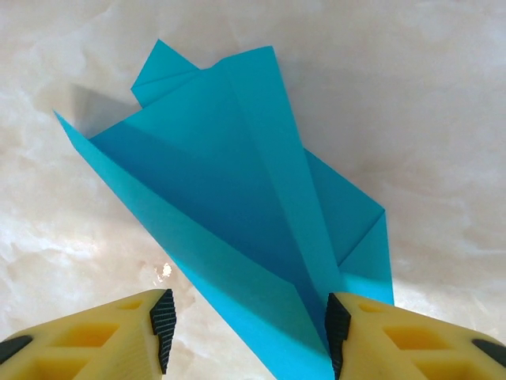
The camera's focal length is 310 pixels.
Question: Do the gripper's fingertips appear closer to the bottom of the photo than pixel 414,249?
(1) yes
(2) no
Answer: (1) yes

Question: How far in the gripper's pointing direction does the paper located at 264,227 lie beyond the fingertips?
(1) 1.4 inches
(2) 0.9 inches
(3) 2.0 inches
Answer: (2) 0.9 inches

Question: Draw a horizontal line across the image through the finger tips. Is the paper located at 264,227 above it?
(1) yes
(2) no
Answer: (1) yes

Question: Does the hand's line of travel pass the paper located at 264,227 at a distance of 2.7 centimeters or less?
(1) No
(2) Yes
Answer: (2) Yes

